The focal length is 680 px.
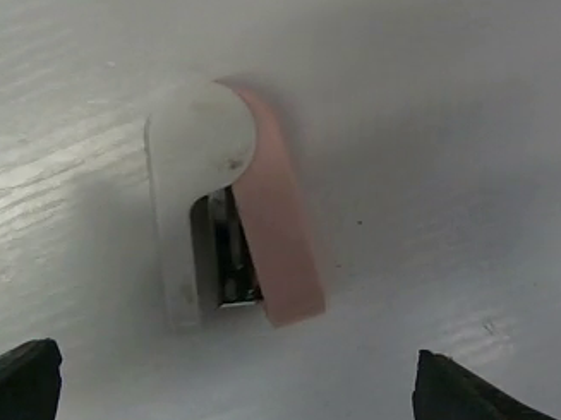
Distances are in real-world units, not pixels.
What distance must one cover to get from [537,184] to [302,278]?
0.08 metres

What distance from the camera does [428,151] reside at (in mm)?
191

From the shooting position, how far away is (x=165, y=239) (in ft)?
0.53

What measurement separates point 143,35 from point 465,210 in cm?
10.0

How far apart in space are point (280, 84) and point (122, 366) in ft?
0.30

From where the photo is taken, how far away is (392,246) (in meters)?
0.19

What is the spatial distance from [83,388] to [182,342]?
1.26 inches

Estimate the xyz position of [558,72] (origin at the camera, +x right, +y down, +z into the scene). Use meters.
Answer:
(0.077, -0.037, 0.193)

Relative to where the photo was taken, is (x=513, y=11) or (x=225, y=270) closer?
(x=225, y=270)

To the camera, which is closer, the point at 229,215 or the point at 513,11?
the point at 229,215

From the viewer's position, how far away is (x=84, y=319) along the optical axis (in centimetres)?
18.6

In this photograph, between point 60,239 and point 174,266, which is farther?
point 60,239

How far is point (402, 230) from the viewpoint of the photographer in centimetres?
19.3

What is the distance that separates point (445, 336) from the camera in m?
0.20

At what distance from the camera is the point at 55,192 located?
182 mm

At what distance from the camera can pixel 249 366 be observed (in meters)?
0.19

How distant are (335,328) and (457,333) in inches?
1.44

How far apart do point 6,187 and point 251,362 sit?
8.3 cm

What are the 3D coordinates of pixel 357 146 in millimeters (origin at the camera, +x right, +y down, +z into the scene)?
(21, -17, 189)

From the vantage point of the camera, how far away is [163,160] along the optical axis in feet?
0.52

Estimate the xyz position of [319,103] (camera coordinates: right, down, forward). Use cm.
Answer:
(1.1, -2.8, 18.7)
